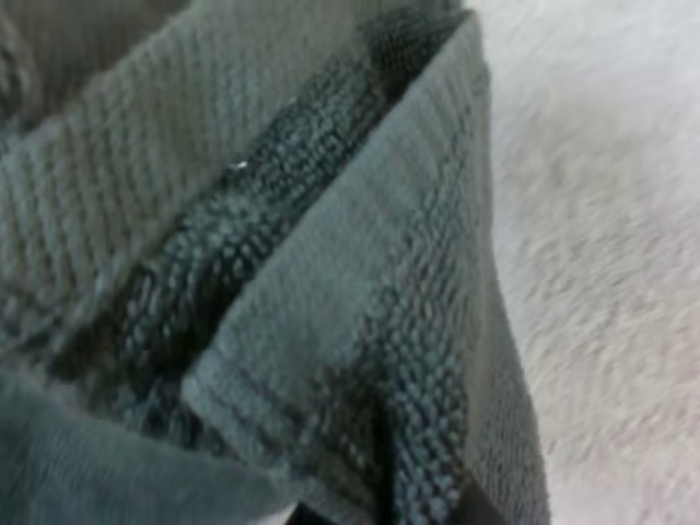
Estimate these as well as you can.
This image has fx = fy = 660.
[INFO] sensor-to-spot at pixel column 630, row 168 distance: 22.2 cm
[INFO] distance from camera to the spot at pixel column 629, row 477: 28.0 cm
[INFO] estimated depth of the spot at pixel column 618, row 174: 22.2 cm
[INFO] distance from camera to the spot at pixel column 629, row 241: 23.3 cm
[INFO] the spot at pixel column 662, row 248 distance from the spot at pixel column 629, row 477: 10.4 cm
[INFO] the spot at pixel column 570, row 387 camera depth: 25.6 cm
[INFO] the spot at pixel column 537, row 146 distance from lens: 21.4 cm
